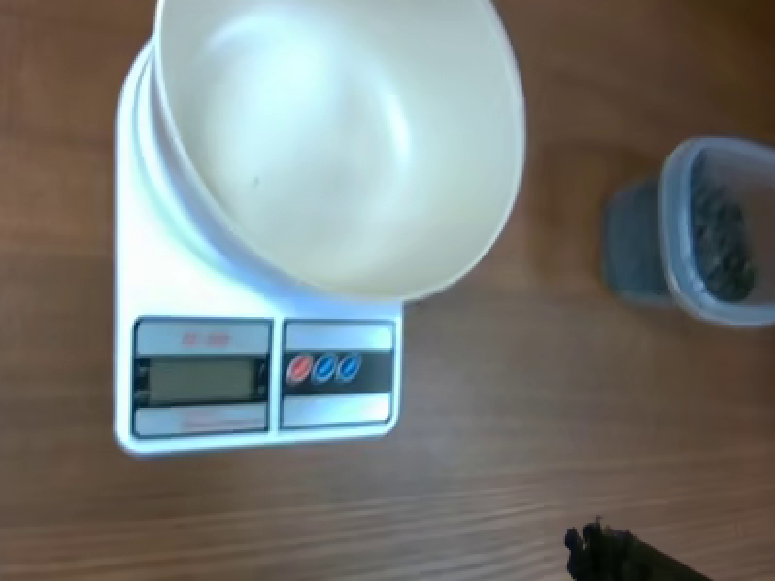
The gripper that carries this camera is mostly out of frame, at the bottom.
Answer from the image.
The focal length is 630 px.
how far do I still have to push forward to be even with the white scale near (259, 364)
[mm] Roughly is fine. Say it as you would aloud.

One hundred ninety-eight millimetres.

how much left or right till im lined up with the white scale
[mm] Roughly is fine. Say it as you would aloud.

Left eighteen millimetres.

